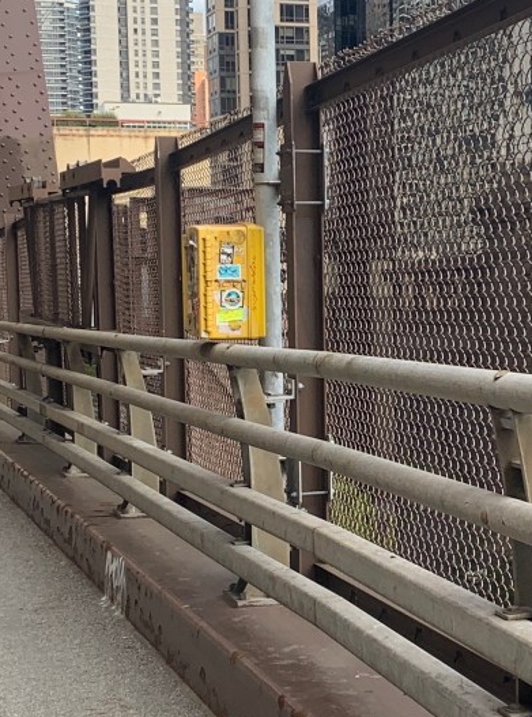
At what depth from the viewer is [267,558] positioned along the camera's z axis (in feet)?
13.9

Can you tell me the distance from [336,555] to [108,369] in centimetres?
441

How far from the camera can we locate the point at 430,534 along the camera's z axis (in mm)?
4570

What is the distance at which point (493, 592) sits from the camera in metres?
4.20

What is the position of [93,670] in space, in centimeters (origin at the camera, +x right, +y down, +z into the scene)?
(-70, 126, 489)

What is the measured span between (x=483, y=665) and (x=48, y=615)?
249cm

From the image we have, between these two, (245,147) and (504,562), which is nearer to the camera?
(504,562)

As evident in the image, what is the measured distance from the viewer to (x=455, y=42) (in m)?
3.86

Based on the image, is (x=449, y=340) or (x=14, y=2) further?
(x=14, y=2)

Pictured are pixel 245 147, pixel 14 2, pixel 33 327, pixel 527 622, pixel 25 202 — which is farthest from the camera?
pixel 14 2

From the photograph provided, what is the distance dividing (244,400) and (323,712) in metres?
1.32

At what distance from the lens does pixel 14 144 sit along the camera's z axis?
14010mm

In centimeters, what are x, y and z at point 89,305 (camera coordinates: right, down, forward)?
(-121, -36, 822)

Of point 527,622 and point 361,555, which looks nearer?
point 527,622

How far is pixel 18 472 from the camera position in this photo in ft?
28.1

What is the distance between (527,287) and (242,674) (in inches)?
61.5

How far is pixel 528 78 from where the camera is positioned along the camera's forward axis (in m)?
3.73

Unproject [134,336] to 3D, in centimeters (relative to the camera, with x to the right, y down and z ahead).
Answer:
(-64, -11, 580)

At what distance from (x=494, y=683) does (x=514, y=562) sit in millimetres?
1305

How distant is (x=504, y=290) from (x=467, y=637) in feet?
4.68

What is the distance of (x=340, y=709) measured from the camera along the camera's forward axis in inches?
140

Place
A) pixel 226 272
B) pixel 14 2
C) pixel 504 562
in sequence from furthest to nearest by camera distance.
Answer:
pixel 14 2
pixel 226 272
pixel 504 562

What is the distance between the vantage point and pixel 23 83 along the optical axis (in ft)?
46.0
